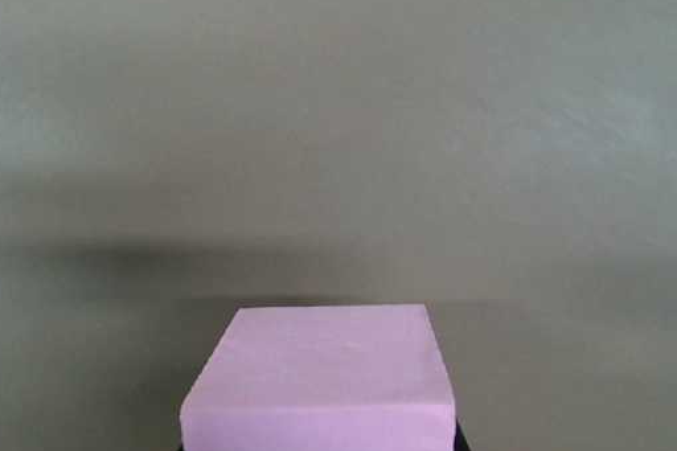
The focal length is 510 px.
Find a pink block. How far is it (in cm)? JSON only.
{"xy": [318, 410], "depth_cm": 10.9}
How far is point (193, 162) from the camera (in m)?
0.24
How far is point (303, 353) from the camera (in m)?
0.13
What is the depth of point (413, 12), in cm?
23.3
